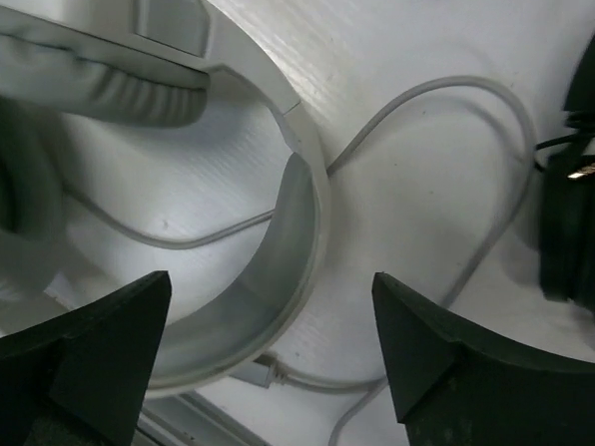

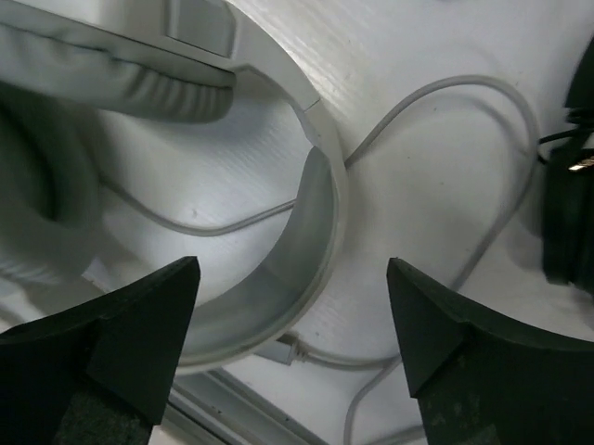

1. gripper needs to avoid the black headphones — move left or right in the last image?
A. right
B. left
B
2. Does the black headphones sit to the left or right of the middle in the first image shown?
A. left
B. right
B
